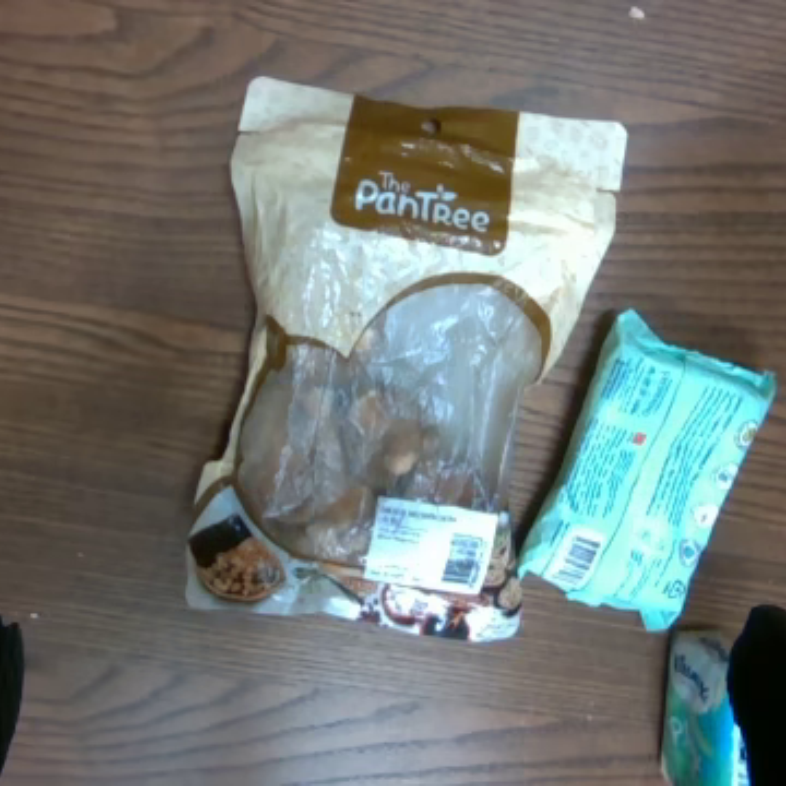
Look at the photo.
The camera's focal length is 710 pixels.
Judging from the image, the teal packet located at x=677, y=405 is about 12 centimeters long.
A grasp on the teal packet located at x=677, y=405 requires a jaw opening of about 7 centimeters.
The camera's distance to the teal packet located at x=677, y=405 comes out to 29 centimeters.
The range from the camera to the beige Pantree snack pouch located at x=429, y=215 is 28 centimeters.
